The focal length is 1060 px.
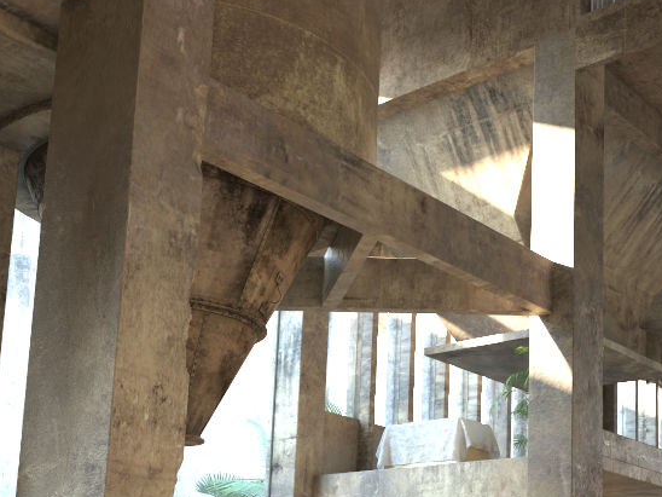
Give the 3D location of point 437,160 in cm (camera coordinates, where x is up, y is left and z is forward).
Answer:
(127, -158, 1626)

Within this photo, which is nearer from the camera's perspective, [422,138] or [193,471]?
[422,138]

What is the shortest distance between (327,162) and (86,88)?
9.40 feet

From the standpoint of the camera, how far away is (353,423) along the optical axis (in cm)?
1651

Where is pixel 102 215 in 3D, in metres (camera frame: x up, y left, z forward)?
(0.21, 1.59, 7.57)

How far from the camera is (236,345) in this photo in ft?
35.8

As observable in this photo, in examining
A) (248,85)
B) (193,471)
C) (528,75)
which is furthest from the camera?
(193,471)

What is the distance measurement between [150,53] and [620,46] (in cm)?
749

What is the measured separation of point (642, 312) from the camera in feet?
60.1

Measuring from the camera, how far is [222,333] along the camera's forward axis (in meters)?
10.7

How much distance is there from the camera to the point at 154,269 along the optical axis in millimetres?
7416

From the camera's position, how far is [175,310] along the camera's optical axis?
24.5 feet

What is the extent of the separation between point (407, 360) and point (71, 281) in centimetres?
1053

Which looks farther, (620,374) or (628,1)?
(620,374)

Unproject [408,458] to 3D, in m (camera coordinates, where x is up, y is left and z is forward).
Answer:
(-3.01, -1.13, 15.15)

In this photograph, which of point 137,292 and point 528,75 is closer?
point 137,292

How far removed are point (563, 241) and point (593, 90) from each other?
2173 millimetres

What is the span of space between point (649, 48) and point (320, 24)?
555 centimetres

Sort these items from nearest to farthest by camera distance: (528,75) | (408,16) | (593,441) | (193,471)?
(593,441) → (528,75) → (408,16) → (193,471)

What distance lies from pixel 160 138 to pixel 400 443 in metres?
8.69

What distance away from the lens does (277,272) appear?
1112 cm

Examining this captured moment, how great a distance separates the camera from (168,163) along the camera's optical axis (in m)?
7.73

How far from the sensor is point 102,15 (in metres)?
8.27
